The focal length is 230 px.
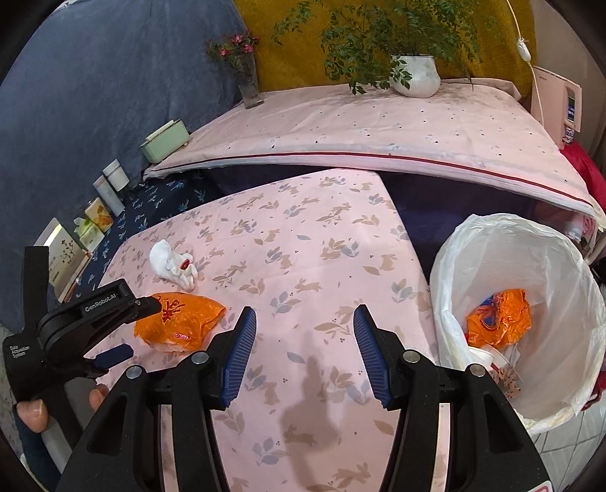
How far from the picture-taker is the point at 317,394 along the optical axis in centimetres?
17.7

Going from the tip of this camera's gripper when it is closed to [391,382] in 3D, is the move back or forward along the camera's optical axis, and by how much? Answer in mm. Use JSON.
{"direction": "back", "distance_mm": 61}

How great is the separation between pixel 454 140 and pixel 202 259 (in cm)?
47.0

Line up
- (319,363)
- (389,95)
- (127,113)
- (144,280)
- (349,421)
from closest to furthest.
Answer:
(349,421), (319,363), (144,280), (389,95), (127,113)

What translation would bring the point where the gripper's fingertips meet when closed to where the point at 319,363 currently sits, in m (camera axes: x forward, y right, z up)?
(0.066, 0.013, -0.062)

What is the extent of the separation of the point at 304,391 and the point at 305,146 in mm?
402

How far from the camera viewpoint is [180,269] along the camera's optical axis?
0.30 meters

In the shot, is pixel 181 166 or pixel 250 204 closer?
pixel 250 204

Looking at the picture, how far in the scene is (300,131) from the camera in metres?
0.47

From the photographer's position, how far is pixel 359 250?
0.27 meters

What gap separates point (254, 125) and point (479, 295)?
73.8 centimetres

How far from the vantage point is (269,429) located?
163mm

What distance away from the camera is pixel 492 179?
10.21 inches

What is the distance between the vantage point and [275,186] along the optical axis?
415mm

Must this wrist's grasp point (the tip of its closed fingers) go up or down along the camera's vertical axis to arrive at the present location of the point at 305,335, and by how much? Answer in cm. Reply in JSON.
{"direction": "down", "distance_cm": 4.1}

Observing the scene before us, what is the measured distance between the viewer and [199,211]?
1.441 ft

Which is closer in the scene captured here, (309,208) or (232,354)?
(232,354)

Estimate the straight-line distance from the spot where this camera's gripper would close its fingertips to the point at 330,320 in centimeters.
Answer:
9.8

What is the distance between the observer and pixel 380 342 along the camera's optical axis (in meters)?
0.09

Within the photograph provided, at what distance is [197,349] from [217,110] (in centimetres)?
120.4

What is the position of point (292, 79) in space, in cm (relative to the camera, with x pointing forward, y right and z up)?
(93.0, -6.1, 87.0)

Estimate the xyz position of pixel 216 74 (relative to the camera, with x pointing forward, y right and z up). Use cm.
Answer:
(86.6, -44.8, 91.1)

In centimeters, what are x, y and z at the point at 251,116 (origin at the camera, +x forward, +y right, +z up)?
(77.2, -20.2, 52.7)

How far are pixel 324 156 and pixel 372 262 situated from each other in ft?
0.80

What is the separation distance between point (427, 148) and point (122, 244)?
0.76 m

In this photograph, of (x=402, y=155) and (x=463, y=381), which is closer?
(x=463, y=381)

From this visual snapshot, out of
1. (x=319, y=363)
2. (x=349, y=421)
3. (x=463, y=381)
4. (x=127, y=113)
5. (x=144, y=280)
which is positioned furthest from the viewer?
(x=127, y=113)
